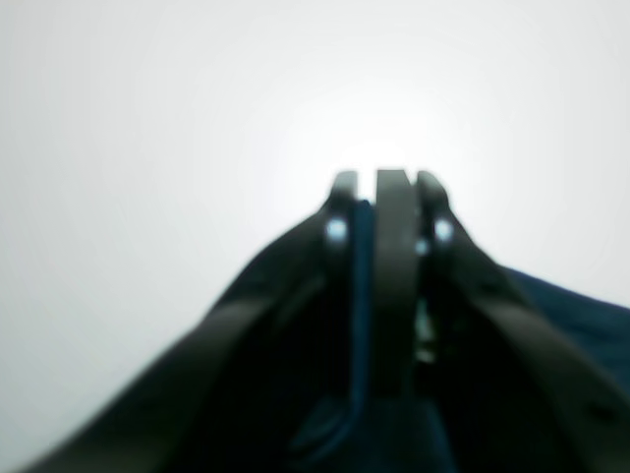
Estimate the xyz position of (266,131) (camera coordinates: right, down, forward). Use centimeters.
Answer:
(-1.7, -3.9, 20.0)

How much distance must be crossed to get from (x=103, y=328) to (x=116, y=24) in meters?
0.126

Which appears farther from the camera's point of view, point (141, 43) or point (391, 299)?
point (141, 43)

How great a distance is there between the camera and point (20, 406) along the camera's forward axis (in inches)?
6.80

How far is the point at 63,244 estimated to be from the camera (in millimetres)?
191

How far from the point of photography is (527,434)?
6.6cm

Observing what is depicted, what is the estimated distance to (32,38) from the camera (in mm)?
228

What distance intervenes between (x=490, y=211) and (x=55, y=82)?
0.566ft

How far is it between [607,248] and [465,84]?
3.14 inches

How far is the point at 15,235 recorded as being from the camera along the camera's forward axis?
19.5 cm

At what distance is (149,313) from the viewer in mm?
179

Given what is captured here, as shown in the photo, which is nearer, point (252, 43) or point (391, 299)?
point (391, 299)

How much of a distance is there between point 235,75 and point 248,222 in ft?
0.205

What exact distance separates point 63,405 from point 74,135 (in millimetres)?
97

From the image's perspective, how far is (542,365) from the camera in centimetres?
6.7

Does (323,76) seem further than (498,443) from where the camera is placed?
Yes

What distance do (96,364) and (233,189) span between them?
2.80 inches

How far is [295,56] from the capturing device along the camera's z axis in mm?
211

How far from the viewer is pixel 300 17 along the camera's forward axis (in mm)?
218

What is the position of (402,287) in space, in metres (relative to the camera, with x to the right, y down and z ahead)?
(0.017, 0.010, 0.099)

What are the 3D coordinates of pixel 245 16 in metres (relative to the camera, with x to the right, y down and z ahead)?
(-0.027, -0.089, 0.222)
